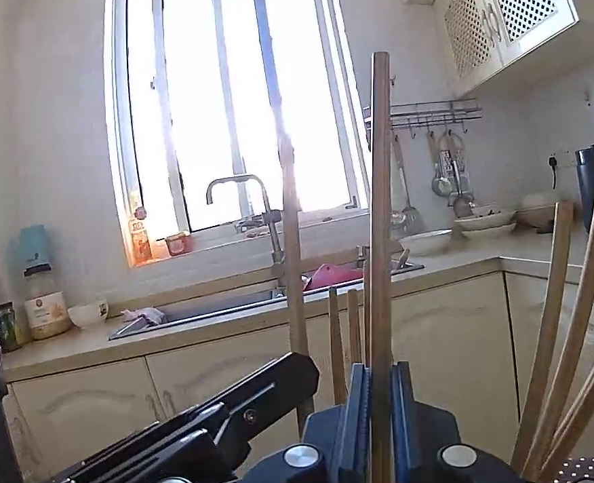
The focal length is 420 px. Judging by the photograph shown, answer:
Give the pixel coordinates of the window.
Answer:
(194, 100)

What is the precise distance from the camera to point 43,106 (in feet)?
4.176

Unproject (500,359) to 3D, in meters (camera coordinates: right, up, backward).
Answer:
(0.461, -0.272, -0.854)

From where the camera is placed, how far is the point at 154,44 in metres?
1.395

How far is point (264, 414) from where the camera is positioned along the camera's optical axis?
14.3cm

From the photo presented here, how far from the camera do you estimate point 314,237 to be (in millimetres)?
1414

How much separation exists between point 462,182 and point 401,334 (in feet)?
2.512

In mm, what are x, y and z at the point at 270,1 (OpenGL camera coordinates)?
(-145, 949, -1478)

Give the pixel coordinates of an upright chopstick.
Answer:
[379,205]

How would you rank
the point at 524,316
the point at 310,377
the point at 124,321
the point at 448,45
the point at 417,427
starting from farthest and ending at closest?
the point at 448,45, the point at 124,321, the point at 524,316, the point at 310,377, the point at 417,427

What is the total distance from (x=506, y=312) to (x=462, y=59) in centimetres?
90.6

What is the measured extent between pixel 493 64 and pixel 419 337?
2.807 feet

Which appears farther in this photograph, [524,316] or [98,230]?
[98,230]

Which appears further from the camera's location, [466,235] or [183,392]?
[466,235]

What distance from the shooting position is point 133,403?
822 millimetres

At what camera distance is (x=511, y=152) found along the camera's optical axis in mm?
1395

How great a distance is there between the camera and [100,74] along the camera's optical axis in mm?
1310

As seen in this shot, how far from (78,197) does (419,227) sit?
118.0 cm

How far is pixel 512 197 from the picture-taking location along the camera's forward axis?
138.9 cm
